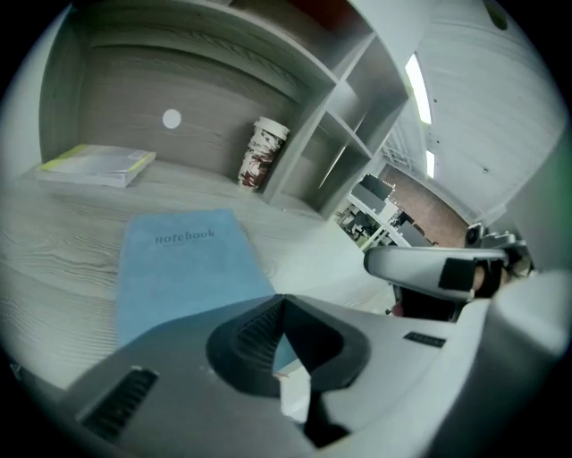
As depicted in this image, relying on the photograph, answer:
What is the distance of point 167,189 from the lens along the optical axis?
20.3 centimetres

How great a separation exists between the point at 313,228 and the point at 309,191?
228 mm

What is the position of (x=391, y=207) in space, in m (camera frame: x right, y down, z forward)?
(1.804, -0.349, 1.925)

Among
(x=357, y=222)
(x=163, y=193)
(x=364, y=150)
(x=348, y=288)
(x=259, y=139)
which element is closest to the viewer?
(x=163, y=193)

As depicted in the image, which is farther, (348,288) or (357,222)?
(357,222)

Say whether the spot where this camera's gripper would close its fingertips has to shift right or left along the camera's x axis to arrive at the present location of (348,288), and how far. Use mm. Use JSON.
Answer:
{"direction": "right", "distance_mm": 120}

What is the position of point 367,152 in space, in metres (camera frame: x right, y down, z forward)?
(0.257, -0.234, 0.345)

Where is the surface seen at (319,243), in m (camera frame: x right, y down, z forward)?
(0.087, 0.037, 0.326)

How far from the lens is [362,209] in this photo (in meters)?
2.274

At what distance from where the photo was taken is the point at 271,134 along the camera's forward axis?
27.3cm

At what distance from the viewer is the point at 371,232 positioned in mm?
2680

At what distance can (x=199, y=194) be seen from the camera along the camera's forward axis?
242mm

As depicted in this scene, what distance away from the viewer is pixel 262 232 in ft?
0.823

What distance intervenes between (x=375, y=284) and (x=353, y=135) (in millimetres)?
403

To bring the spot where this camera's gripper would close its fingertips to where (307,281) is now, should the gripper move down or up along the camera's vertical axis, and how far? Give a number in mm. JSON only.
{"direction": "down", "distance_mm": 32}

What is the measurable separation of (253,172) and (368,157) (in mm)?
369

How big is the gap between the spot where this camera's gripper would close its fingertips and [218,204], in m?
0.221

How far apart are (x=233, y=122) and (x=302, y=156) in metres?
0.244

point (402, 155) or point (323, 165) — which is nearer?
point (323, 165)

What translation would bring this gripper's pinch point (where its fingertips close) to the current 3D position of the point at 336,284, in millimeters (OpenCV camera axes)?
(91, 53, 126)

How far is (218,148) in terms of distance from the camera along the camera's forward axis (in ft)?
1.042

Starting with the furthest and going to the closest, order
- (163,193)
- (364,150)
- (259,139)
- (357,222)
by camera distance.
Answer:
(357,222), (364,150), (259,139), (163,193)

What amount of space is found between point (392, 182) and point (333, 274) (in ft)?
18.095

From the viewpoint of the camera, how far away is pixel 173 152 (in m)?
0.273

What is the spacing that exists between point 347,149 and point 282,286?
0.517 metres

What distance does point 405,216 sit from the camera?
6.763 ft

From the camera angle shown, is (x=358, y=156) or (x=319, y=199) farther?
(x=319, y=199)
